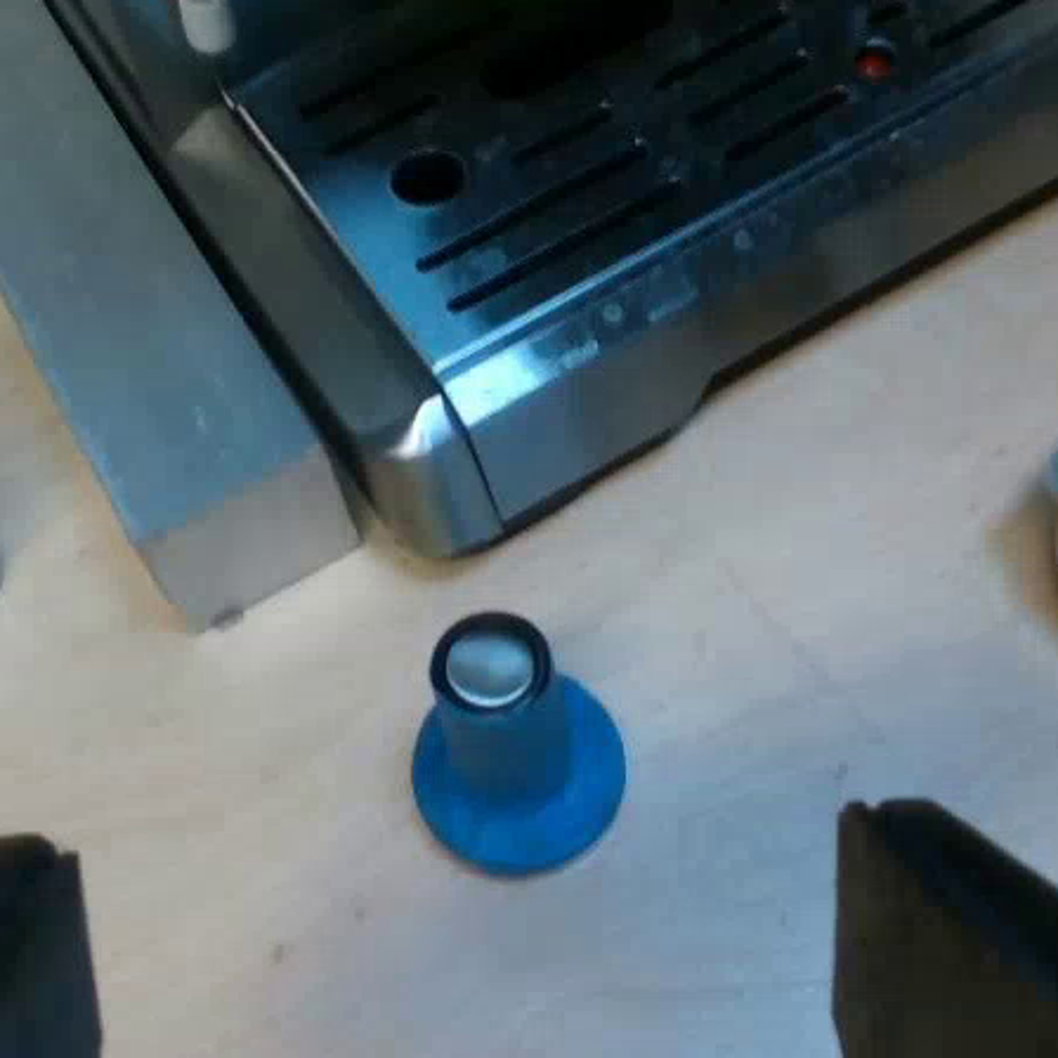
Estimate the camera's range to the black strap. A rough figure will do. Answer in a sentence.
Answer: No black strap in view, so I can't say.
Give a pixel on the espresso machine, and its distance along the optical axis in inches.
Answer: 343,355, 14 in
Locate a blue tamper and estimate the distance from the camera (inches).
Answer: 513,756, 12 in
